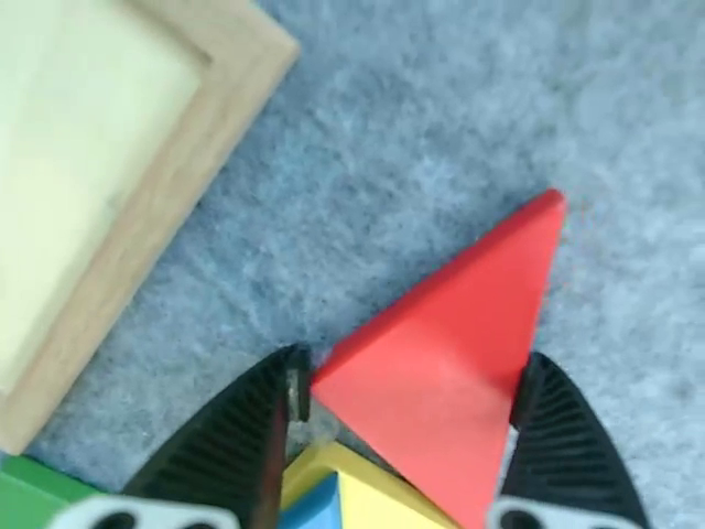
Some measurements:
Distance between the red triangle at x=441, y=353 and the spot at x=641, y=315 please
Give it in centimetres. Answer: My estimate is 4.5 centimetres.
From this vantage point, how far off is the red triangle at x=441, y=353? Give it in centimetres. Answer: Its depth is about 10.4 centimetres.
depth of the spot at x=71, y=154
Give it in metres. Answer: It's 0.097 metres away.
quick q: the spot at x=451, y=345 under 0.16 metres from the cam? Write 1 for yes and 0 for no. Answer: 1
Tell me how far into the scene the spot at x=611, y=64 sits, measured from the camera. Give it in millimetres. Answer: 88 millimetres, roughly.
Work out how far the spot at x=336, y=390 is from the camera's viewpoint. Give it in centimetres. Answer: Its depth is about 10.9 centimetres.
